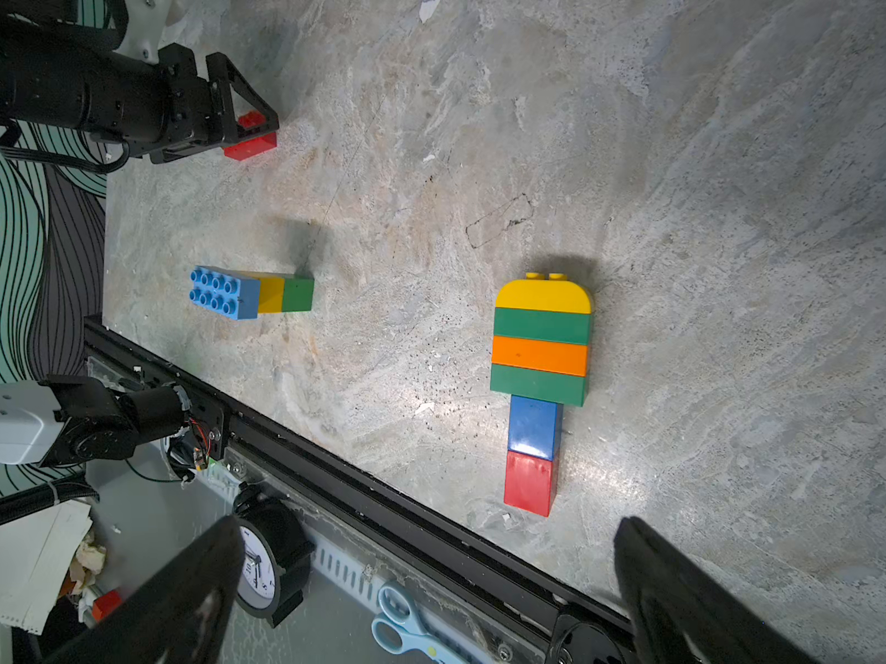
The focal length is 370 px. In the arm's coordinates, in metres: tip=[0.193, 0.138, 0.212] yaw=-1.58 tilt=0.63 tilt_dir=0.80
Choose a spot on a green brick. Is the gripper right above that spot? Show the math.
Green brick: pixel (545, 385)
Spot straight below the gripper: (550, 398)
Gap right in the picture ≈ -0.004 m
Gap up in the picture ≈ 0.008 m
Picture right, in the arm's axes = (cos(yaw), sin(yaw)) = (cos(-1.58), sin(-1.58)) = (-0.009, -1.000)
Picture up, in the arm's axes = (-sin(yaw), cos(yaw)) = (1.000, -0.009)
Move = gap right × picture right + gap up × picture up = -0.004 × (-0.009, -1.000) + 0.008 × (1.000, -0.009) = (0.008, 0.004) m
New position = tip + move = (0.193, 0.138) + (0.008, 0.004) = (0.201, 0.142) m
Length of the move = √(0.008² + 0.004²) = 0.009 m
Lined up (within 0.02 m)? 0.009 < 0.02, so yes
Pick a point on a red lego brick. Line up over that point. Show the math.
Red lego brick: pixel (530, 473)
Spot straight below the gripper: (550, 398)
Gap right in the picture ≈ -0.014 m
Gap up in the picture ≈ -0.052 m
Picture right, in the arm's axes = (cos(yaw), sin(yaw)) = (cos(-1.58), sin(-1.58)) = (-0.009, -1.000)
Picture up, in the arm's axes = (-sin(yaw), cos(yaw)) = (1.000, -0.009)
Move = gap right × picture right + gap up × picture up = -0.014 × (-0.009, -1.000) + (-0.052) × (1.000, -0.009) = (-0.052, 0.014) m
New position = tip + move = (0.193, 0.138) + (-0.052, 0.014) = (0.141, 0.152) m
Length of the move = √((-0.052)² + 0.014²) = 0.054 m
Lined up already (within 0.02 m)? 0.054 ≥ 0.02, so no
